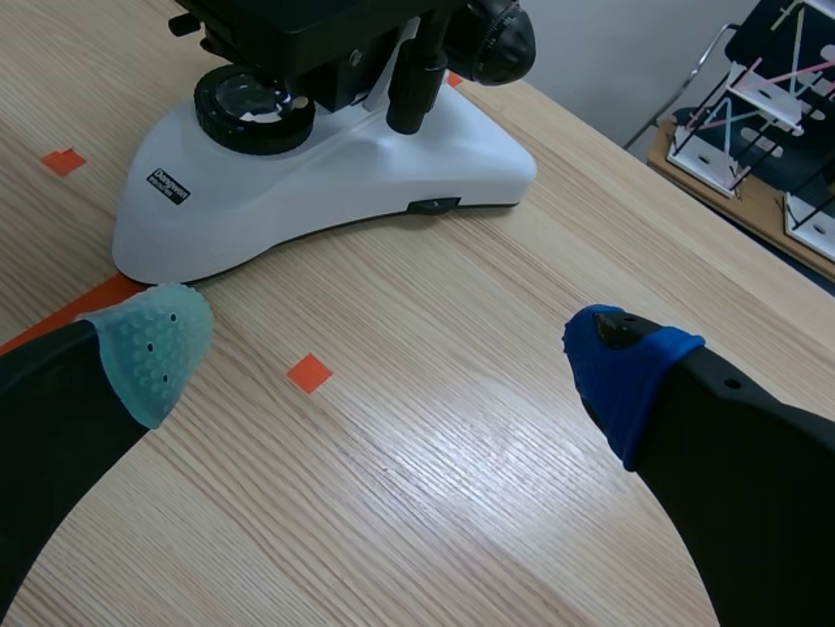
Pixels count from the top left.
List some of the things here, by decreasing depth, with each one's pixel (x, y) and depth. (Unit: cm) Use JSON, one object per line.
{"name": "orange tape square", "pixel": [68, 161], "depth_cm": 32.8}
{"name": "white microscope", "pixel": [324, 114], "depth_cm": 30.3}
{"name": "orange tape square", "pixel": [309, 372], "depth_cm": 30.3}
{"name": "orange tape strip", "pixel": [112, 291], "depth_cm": 29.2}

